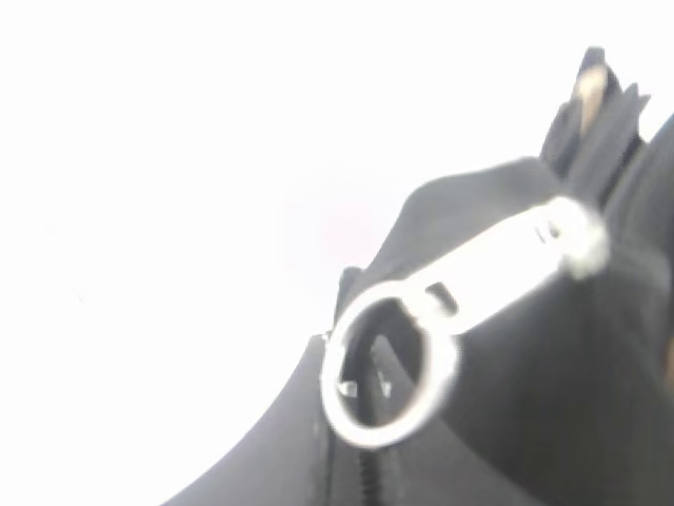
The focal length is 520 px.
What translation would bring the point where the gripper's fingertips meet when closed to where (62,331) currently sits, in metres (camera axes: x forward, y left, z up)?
(0.108, 0.122, -0.010)

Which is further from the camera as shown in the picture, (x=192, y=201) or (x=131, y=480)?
(x=192, y=201)

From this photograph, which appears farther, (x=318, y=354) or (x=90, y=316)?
(x=90, y=316)

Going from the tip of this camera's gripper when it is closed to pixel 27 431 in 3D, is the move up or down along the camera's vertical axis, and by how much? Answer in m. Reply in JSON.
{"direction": "down", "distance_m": 0.043}

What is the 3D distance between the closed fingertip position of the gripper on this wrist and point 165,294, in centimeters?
15.0

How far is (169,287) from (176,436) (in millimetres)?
74

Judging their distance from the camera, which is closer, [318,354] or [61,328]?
[318,354]

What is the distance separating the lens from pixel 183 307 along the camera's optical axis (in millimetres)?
241

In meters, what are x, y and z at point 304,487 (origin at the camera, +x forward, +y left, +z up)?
(0.064, 0.004, -0.031)

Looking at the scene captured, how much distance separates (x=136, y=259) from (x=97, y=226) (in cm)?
3.4

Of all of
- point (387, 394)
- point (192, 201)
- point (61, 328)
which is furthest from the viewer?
point (192, 201)

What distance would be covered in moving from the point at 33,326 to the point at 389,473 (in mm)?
214

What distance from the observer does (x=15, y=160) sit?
0.304 metres

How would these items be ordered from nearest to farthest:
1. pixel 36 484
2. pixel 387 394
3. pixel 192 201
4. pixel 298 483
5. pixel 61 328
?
pixel 298 483
pixel 387 394
pixel 36 484
pixel 61 328
pixel 192 201

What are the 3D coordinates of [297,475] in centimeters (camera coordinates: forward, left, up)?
(6.6, 0.5, -3.1)

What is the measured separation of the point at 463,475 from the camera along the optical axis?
0.067 m

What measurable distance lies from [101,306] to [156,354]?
1.54 inches

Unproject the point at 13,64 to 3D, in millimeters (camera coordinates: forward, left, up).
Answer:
(359, 223, 117)

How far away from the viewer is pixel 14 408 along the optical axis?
0.671 feet

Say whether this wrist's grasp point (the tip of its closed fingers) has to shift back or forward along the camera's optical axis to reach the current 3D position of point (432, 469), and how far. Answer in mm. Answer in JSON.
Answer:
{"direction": "back", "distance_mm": 52}

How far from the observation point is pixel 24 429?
0.199m

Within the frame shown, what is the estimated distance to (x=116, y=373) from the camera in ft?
0.710

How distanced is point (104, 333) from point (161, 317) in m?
0.024

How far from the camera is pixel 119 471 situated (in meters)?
0.190

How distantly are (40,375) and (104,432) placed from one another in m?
0.040

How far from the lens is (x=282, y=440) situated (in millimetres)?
76

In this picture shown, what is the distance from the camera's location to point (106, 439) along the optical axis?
19.8 centimetres
